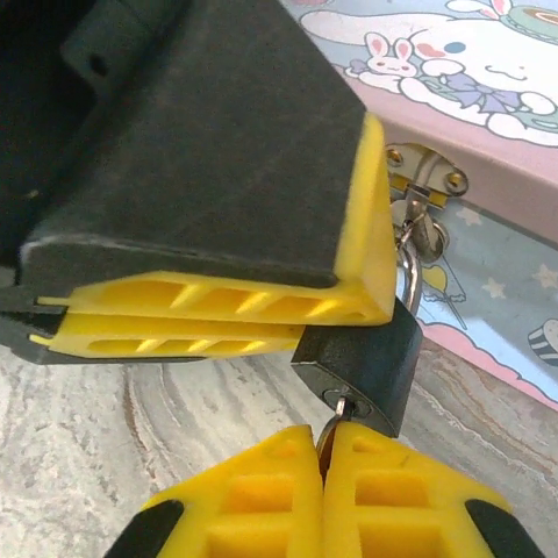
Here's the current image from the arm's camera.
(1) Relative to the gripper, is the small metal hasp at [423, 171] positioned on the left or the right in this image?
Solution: right
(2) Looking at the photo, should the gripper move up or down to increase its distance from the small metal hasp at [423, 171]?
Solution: down
